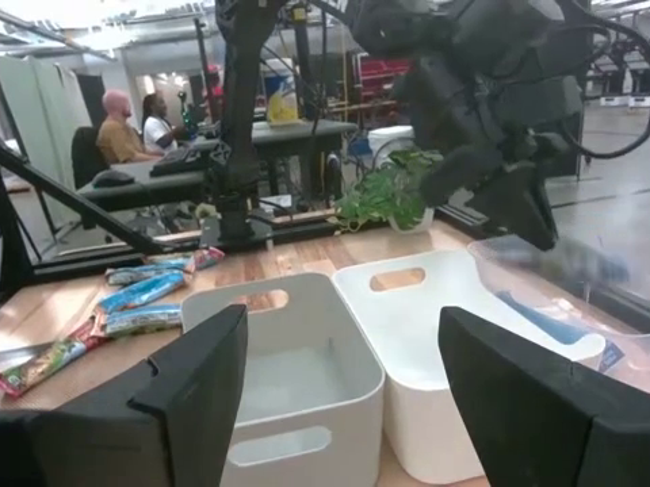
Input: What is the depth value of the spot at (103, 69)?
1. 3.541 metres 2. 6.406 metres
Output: 1.
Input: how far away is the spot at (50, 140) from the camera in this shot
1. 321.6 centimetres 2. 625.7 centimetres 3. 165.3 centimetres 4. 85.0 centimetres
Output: 1.
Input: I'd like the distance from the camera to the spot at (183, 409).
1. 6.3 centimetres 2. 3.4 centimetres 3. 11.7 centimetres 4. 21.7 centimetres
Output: 1.
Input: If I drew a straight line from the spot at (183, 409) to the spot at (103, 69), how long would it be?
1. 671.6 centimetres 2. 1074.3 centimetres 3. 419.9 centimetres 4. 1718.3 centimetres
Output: 3.
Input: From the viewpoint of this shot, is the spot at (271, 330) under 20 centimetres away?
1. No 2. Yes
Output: 1.
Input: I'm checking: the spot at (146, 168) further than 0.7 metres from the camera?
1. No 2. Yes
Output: 2.
